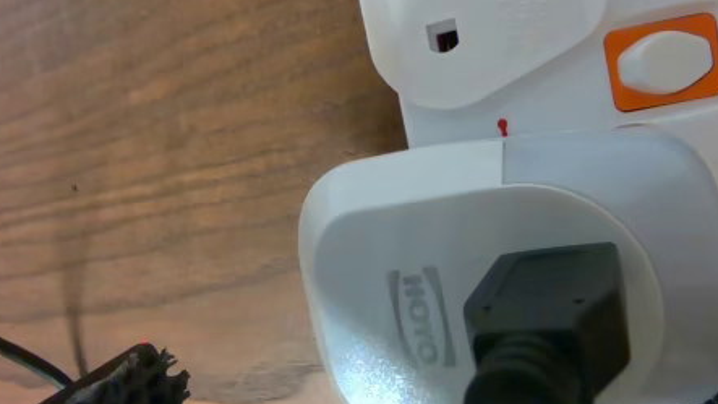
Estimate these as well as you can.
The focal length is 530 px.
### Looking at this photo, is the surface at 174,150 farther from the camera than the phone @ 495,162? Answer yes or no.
Can't see any phone.

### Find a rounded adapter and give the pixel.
384,249

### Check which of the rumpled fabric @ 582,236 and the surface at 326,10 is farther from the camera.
Not in the image.

